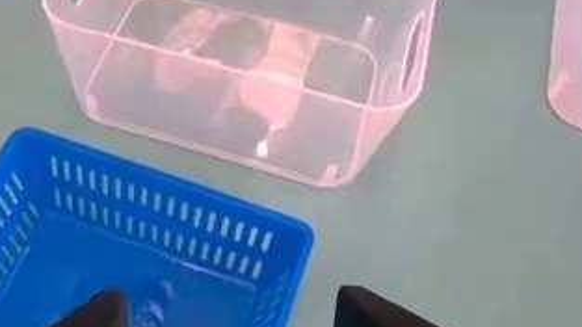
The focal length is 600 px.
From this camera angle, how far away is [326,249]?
34.4cm

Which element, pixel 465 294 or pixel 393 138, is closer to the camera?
pixel 465 294

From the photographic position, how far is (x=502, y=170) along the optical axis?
0.399m

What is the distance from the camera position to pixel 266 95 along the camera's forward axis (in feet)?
1.006

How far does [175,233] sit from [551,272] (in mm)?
212

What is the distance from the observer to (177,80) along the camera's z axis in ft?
1.024

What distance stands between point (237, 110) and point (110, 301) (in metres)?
0.234

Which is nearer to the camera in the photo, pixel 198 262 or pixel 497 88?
pixel 198 262

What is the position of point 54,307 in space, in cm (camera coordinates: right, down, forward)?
(-11.9, 7.2, 28.8)

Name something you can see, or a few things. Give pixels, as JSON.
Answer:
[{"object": "blue basket", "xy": [110, 288]}]

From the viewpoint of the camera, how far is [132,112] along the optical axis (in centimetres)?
34.8

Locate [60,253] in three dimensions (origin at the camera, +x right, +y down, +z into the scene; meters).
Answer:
(-0.122, 0.047, 0.305)

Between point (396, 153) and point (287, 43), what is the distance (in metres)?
0.108

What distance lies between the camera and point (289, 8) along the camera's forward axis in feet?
1.472

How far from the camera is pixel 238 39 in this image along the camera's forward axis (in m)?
0.424

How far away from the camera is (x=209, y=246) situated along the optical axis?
30.7 cm

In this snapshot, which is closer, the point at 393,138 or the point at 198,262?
the point at 198,262

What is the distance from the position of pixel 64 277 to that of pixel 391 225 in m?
0.186
